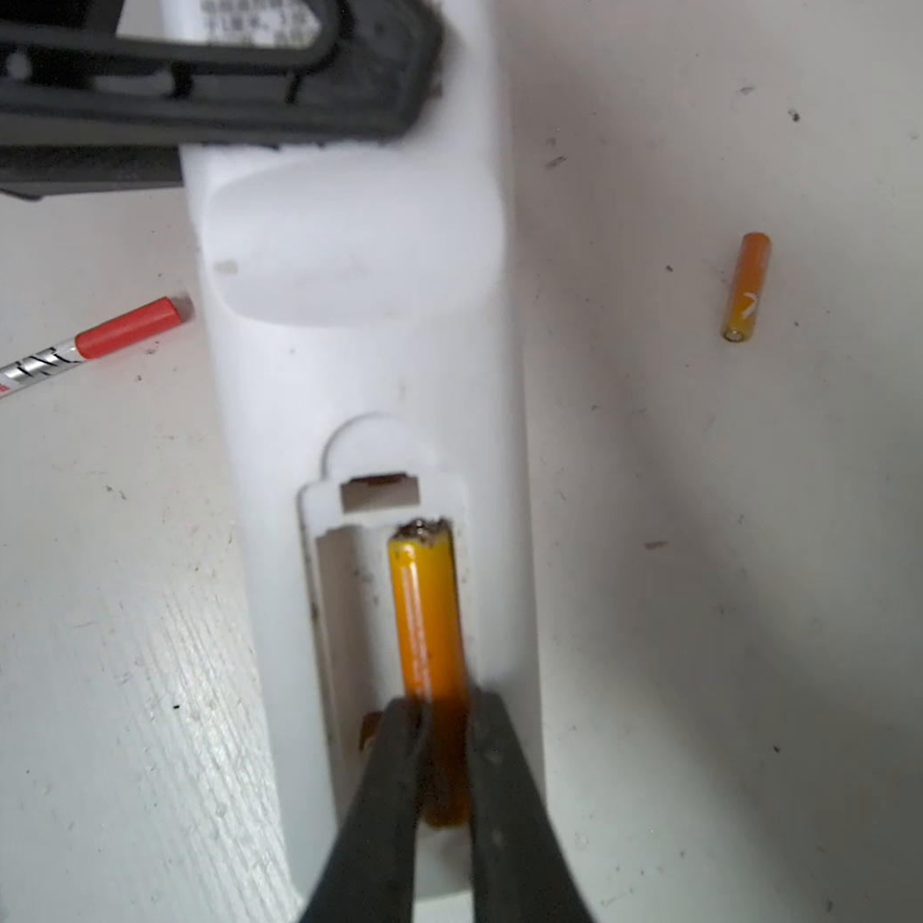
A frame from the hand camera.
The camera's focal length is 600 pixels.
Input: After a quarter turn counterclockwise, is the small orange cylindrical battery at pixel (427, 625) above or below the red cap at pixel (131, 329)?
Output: Above
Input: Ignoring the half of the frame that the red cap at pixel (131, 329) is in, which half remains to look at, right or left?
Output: Right
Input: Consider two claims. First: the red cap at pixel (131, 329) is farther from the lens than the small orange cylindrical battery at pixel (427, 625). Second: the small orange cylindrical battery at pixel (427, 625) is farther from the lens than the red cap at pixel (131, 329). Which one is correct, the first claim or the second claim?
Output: The first claim
